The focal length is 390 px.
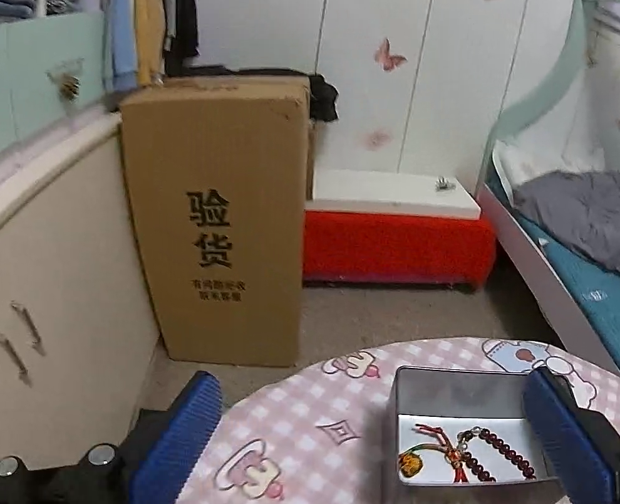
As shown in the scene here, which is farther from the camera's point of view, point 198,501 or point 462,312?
point 462,312

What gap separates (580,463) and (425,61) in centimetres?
155.5

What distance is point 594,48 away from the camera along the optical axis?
119.4 centimetres

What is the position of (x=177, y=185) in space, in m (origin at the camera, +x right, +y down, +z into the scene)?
(-0.319, -0.157, 0.880)

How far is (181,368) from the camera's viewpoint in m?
1.189

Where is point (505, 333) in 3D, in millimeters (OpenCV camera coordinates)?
(756, 317, 1348)

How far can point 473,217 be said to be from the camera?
1.357m

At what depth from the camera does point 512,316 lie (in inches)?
56.32

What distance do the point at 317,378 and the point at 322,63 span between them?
1.328 meters

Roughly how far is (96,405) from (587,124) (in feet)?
6.960

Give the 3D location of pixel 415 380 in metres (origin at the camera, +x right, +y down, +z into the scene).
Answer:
(0.076, 0.096, 0.268)

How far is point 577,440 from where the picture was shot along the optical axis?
0.065 m

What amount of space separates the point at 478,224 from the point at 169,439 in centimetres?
143.0

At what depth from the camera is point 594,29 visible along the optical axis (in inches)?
45.10

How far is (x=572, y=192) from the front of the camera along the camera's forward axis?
1.217 meters

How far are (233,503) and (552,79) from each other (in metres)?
1.776

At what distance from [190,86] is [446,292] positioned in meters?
1.252

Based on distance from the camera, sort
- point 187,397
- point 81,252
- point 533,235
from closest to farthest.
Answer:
point 187,397 < point 81,252 < point 533,235

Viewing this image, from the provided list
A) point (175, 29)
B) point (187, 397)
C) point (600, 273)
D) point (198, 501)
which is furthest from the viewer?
point (175, 29)

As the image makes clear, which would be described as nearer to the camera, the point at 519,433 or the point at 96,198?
the point at 519,433

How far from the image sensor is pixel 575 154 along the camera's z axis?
1.486 meters

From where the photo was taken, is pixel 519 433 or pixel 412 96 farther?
pixel 412 96

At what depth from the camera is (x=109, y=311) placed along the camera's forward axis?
86.0 cm
